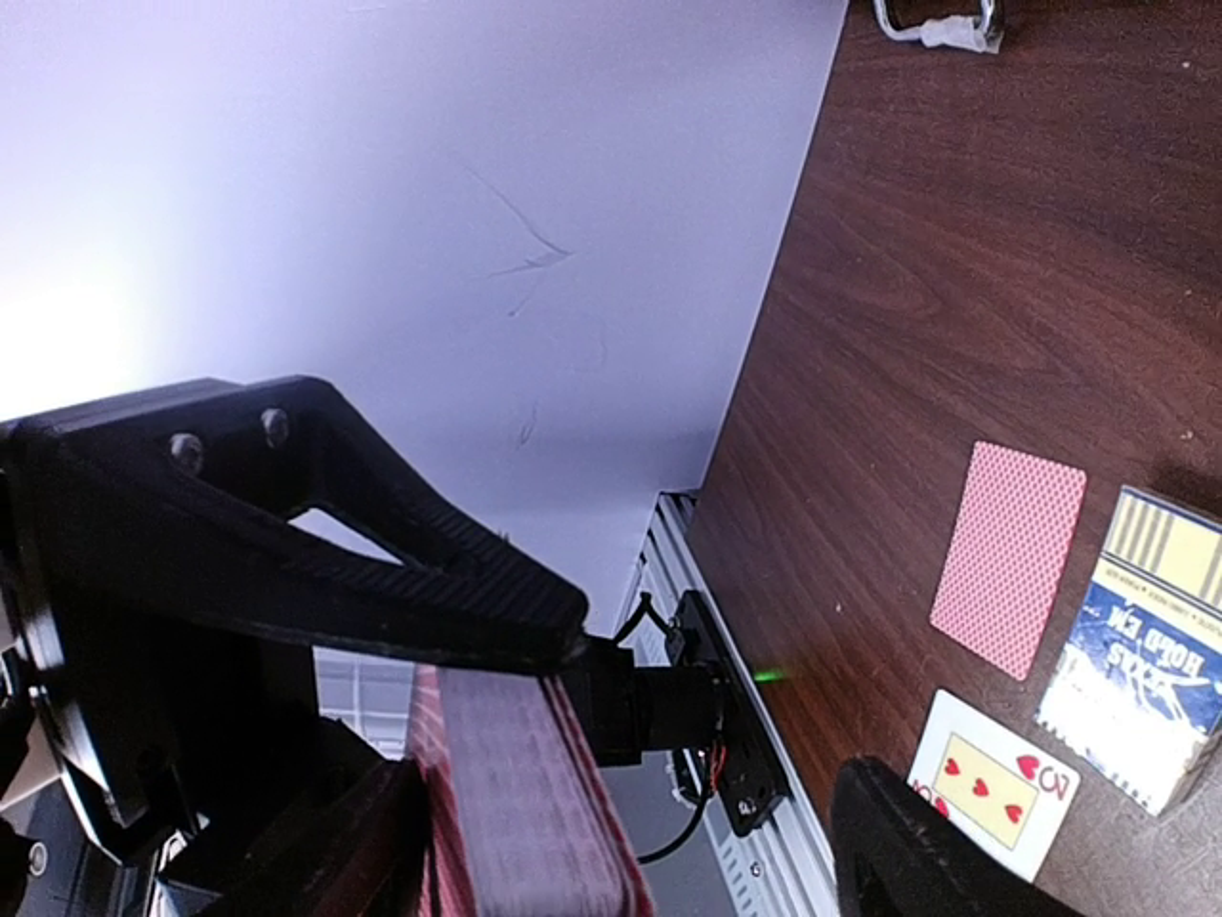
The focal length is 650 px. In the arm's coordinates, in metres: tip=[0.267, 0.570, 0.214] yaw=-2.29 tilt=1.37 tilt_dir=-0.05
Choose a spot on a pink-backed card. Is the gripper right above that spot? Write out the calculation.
Pink-backed card: at (1020, 505)
Going straight down, the gripper lands at: (1166, 701)
Error right in the picture ~ -0.056 m
Error up in the picture ~ 0.090 m
Picture right, in the arm's axes = (cos(yaw), sin(yaw)) = (cos(-2.29), sin(-2.29)) = (-0.659, -0.752)
Picture up, in the arm's axes = (-sin(yaw), cos(yaw)) = (0.752, -0.659)
Move = error right * picture right + error up * picture up = -0.056 * (-0.659, -0.752) + 0.090 * (0.752, -0.659) = (0.105, -0.017) m
Target = tip + move = (0.267, 0.570) + (0.105, -0.017) = (0.372, 0.553) m
Distance to move = sqrt(0.105**2 + (-0.017)**2) = 0.106 m
Lined up (within 0.02 m)? 0.106 >= 0.02, so no
